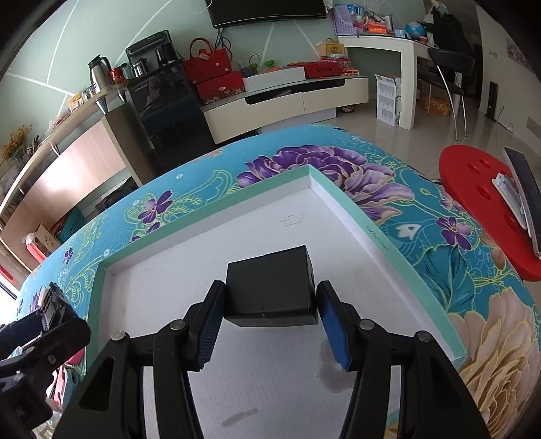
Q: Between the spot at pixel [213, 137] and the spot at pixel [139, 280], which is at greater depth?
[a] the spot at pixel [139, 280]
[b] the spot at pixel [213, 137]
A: b
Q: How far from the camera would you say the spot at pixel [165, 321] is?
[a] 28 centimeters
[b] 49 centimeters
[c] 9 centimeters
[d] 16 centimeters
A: d
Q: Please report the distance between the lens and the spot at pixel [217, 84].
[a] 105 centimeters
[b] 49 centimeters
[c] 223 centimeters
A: a
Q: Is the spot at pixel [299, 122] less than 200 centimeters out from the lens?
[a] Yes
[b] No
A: a
